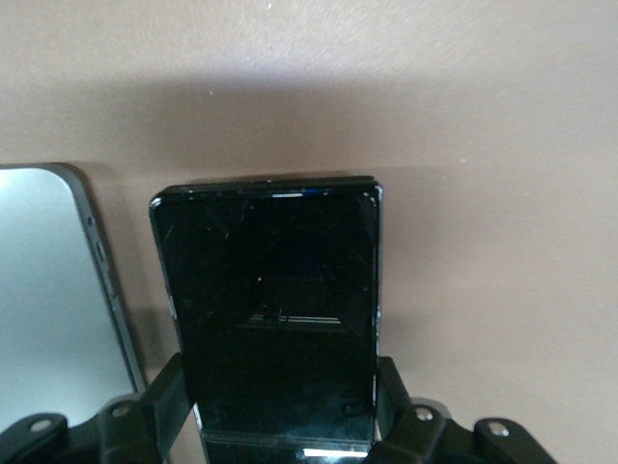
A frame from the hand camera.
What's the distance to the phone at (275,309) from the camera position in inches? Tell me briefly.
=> Roughly 4.8 inches from the viewpoint.
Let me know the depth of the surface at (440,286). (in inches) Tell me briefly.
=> It's about 6.0 inches away.
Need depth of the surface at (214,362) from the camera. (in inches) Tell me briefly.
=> The depth is 5.2 inches.
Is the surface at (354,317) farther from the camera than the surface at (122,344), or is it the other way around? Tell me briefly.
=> I'd go with the surface at (122,344).
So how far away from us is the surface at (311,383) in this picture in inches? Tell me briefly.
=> Approximately 5.2 inches.
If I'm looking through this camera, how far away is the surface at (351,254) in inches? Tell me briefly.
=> I'd estimate 4.5 inches.
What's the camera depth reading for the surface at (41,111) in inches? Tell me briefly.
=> The surface at (41,111) sits about 4.9 inches away.
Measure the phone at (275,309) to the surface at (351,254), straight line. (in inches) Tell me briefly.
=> Around 1.2 inches, point to point.
